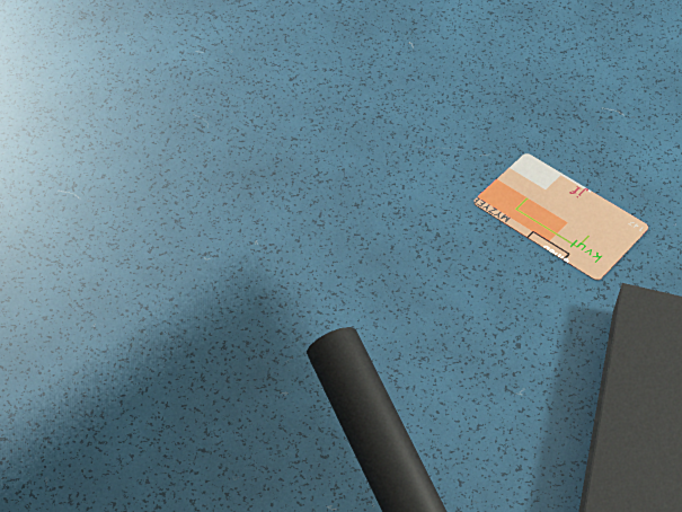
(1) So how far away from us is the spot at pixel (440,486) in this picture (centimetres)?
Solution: 66.3 cm.
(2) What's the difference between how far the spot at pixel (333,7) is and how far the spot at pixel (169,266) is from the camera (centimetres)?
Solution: 14.5 cm.
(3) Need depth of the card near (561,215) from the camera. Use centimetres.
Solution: 78.0 cm.
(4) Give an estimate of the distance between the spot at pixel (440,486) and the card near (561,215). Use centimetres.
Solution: 19.3 cm.
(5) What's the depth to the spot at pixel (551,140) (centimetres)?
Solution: 82.0 cm.
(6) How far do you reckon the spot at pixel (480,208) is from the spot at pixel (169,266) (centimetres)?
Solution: 17.8 cm.
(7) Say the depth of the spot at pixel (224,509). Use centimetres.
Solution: 65.0 cm.
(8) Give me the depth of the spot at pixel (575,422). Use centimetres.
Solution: 69.1 cm.
